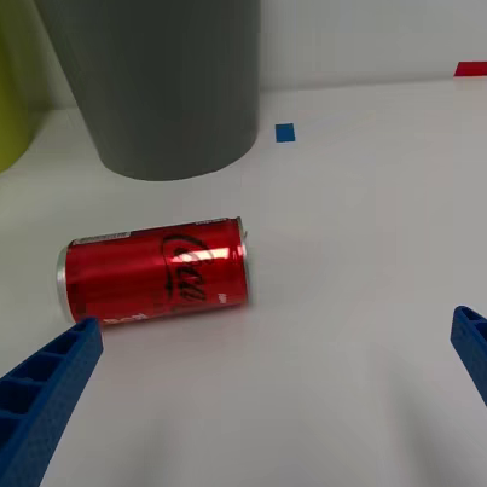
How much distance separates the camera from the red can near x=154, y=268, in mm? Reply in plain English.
About 261 millimeters from the camera.
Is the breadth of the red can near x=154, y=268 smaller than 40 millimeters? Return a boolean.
False
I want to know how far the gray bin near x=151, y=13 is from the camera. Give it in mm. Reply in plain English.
It's roughly 328 millimeters from the lens.
